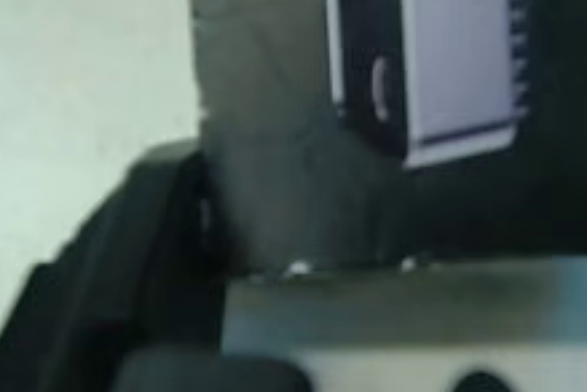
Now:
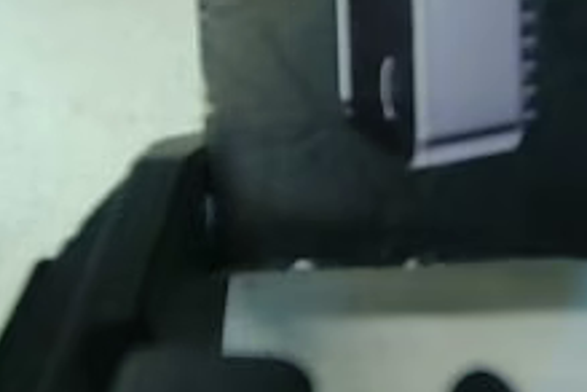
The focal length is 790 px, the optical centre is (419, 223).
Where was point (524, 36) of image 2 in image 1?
moved
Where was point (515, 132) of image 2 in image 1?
moved
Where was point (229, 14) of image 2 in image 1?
moved
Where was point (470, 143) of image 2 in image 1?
moved
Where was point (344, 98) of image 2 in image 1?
moved
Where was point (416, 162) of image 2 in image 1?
moved
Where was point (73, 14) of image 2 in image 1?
out of view
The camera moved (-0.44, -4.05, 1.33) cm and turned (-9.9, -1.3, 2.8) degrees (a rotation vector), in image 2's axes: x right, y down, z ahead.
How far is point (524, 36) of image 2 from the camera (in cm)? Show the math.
Same point in image 1: it moved, so can't triangulate
Depth ≈ 9.3 cm
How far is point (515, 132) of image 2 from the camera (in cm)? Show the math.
Same point in image 1: it moved, so can't triangulate
Depth ≈ 9.3 cm
